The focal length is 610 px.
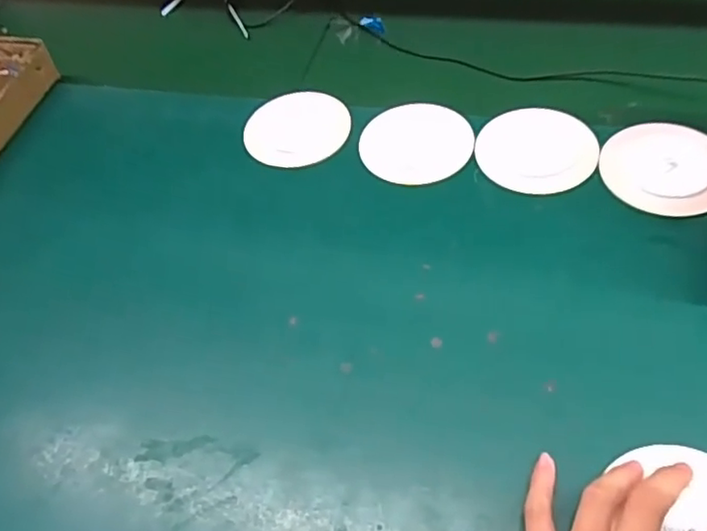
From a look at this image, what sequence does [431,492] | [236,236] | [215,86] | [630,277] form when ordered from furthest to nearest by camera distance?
[215,86], [236,236], [630,277], [431,492]

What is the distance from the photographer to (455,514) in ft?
1.219

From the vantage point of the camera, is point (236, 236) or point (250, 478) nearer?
point (250, 478)

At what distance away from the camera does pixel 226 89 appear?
25.64 inches

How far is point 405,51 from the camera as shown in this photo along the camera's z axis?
67.2cm

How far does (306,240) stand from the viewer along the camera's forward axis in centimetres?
51.0

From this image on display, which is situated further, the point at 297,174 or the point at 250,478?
the point at 297,174

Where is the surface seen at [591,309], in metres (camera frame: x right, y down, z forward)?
(0.173, 0.032, 0.443)

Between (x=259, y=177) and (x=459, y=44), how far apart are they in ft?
0.936

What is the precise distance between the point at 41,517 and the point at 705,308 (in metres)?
0.479

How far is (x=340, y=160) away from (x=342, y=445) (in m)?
0.265

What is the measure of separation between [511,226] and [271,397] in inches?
9.12

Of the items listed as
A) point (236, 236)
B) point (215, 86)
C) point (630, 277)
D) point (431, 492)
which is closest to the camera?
point (431, 492)

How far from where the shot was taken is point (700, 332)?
42.6 centimetres

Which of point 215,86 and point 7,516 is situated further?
point 215,86

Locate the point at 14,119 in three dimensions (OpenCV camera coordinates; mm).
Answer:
(-356, -153, 640)

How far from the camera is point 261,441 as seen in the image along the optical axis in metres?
0.415

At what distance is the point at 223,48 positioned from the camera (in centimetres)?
70.8

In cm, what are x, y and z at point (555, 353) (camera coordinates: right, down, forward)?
(14.1, 6.1, 42.7)

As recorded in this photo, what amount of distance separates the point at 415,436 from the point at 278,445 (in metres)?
0.092

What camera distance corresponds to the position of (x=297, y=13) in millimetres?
733

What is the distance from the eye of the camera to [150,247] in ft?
1.707

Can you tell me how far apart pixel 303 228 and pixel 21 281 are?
24.7 centimetres
